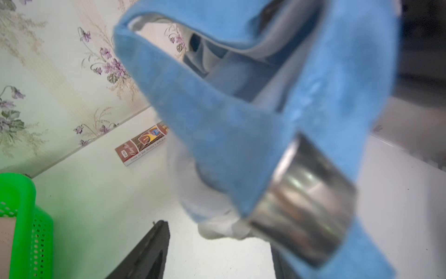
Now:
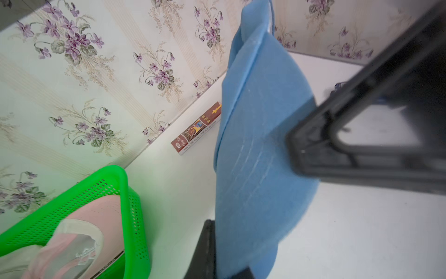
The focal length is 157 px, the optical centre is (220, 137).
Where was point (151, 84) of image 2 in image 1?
[99, 72]
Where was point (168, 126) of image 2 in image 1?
[113, 127]
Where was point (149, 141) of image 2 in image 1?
[82, 143]
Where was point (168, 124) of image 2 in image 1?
[115, 125]
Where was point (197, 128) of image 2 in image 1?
[152, 136]
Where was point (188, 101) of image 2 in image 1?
[145, 103]
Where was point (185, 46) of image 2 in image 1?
[151, 42]
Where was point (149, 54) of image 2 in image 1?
[102, 36]
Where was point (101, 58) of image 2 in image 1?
[23, 18]
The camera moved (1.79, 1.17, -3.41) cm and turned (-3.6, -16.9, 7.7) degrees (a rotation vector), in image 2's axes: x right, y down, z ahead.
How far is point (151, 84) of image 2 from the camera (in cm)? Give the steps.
In image 1: (99, 72)
Lens distortion: small
With the camera's turn undone = (99, 72) rotated by (3.6, 16.9, -7.7) degrees = (152, 84)
Parallax in x = 152 - 151 = 1 px, too small to triangulate
Depth by eye ≈ 46.5 cm
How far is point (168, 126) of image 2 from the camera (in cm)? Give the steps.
In image 1: (113, 127)
Lens distortion: small
With the camera's turn undone = (113, 127) rotated by (3.6, 16.9, -7.7) degrees = (170, 129)
Parallax in y = 129 - 126 = 3 px, too small to triangulate
Depth by eye ≈ 55.2 cm
